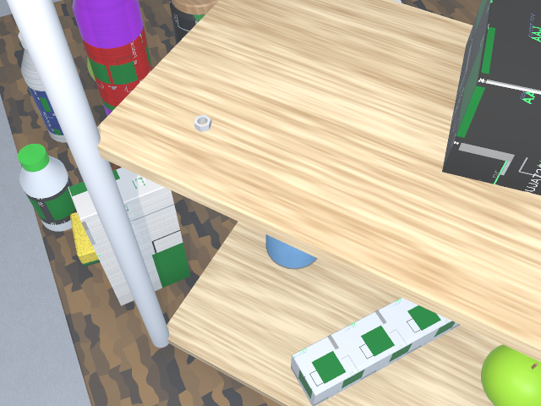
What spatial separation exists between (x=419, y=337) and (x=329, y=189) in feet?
0.987

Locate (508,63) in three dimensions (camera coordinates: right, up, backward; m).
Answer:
(0.122, 0.071, -0.298)

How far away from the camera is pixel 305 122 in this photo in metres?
0.376

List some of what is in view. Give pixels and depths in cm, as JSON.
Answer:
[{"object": "bottle", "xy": [46, 187], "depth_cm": 64.6}, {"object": "nut", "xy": [200, 120], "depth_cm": 37.3}, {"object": "box", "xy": [365, 348], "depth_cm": 57.6}]

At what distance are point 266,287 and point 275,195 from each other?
13.05 inches

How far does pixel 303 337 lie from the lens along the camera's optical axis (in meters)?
0.623

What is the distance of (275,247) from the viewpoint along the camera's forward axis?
0.639m

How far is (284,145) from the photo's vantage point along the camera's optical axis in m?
0.364

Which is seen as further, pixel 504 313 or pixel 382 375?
pixel 382 375

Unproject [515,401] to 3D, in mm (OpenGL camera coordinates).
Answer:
(225, -183, -536)

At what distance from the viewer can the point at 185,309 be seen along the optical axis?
2.103ft

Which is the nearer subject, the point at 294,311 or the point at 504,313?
the point at 504,313

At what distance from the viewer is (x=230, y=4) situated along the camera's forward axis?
44.7cm

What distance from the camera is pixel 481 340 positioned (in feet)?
2.042

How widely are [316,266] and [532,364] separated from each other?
0.243 m

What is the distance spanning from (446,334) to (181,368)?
0.287 m

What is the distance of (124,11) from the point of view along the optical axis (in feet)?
2.160

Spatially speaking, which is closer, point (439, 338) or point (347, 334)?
point (347, 334)
